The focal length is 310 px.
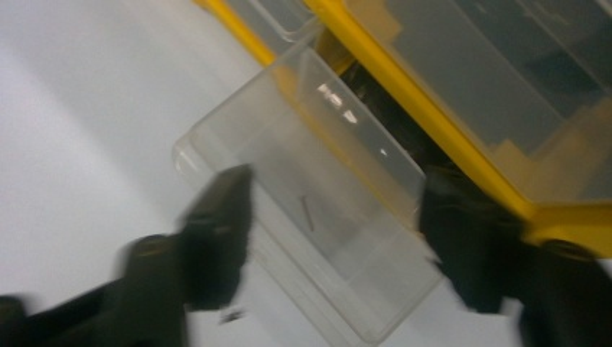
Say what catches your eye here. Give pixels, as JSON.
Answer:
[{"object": "clear plastic drawer", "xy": [311, 210]}]

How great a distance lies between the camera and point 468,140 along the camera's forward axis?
4.88 inches

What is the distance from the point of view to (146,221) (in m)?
0.22

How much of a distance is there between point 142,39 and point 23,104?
9.5 centimetres

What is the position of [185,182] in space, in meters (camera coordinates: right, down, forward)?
(-0.087, 0.007, 0.228)

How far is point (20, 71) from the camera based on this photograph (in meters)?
0.23

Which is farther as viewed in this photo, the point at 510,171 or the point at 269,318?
the point at 269,318

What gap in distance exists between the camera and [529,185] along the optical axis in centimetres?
12.1

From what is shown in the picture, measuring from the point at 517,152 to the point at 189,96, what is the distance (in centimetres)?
21.1

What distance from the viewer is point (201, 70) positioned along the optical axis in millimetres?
239

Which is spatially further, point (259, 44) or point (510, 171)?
point (259, 44)

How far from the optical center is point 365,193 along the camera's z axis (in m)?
0.24

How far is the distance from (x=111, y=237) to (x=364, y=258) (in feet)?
0.59

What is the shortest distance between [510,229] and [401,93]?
0.252 feet

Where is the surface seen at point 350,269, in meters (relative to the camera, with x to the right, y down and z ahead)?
(0.033, 0.072, 0.232)

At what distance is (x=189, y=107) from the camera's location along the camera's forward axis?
235 mm

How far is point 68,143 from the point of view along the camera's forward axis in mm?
223
